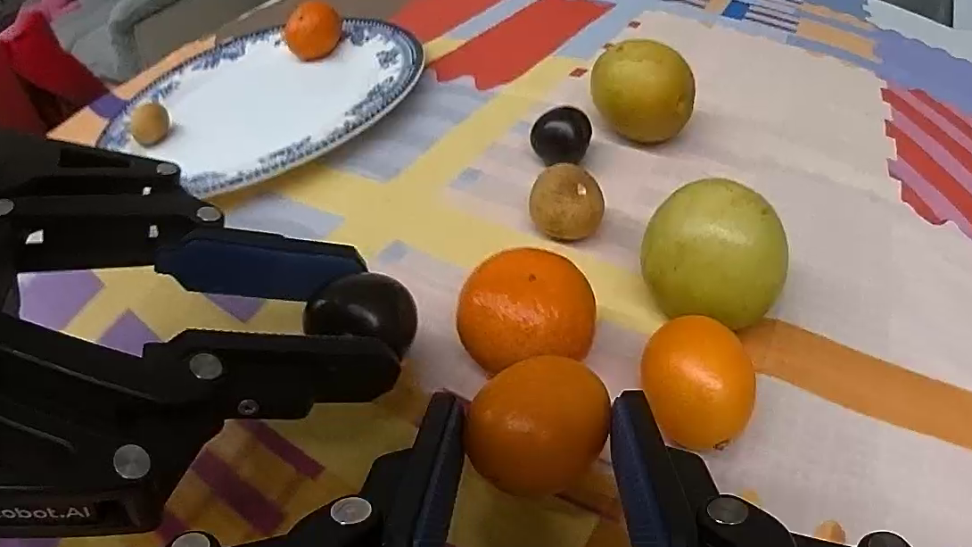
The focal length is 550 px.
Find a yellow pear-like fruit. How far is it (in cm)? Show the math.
Location: (641, 89)
Edges: (589, 92), (696, 92)
Size in the image = 696 - 589 = 107 px
Real size ≈ 4.8 cm
Distance = focal length * real size / size in the image = 550 * 4.8 / 107 = 24.7 cm
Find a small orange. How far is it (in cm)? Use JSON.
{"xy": [539, 423], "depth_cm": 11.0}
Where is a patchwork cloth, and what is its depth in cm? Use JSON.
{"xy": [930, 286], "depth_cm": 18.6}
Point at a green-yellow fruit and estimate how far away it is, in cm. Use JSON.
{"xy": [714, 252], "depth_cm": 15.3}
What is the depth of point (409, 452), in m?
0.093
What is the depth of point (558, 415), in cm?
11.1
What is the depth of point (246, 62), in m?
0.338
